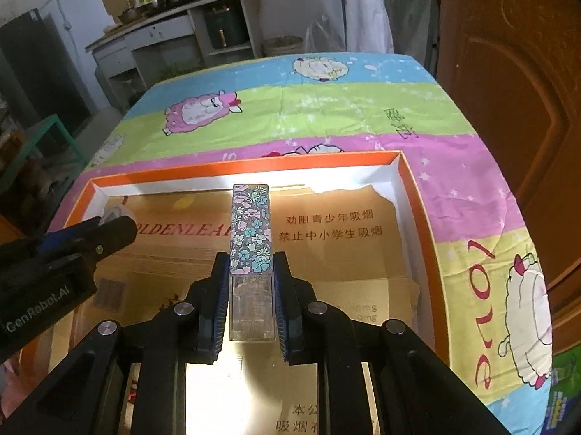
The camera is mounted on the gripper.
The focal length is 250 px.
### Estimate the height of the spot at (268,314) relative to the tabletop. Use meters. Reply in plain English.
Its height is 0.054 meters.

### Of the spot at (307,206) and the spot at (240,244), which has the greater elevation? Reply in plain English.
It's the spot at (240,244).

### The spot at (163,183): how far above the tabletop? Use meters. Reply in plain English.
It's 0.018 meters up.

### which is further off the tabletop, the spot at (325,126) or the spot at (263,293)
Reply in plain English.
The spot at (263,293) is higher.

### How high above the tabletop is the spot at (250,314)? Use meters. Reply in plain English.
Its height is 0.055 meters.

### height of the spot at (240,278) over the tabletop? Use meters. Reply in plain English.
It's 0.059 meters up.

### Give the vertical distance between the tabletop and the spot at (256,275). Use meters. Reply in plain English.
It's 0.058 meters up.

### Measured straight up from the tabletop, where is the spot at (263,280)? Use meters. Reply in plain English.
Its height is 0.057 meters.

